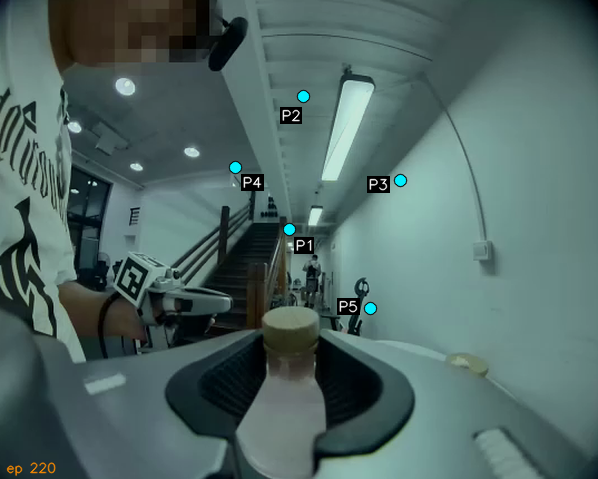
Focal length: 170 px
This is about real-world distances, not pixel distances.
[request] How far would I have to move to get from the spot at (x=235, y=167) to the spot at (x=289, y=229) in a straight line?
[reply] 3.40 m
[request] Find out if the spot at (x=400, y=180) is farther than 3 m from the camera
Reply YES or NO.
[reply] NO
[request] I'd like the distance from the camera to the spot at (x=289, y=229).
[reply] 4.74 m
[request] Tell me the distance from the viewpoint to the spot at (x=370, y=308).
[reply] 1.91 m
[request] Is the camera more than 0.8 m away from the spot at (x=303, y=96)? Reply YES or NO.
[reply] YES
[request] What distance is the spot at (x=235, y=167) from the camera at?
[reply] 5.85 m
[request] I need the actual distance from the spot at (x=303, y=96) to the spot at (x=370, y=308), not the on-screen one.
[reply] 2.31 m
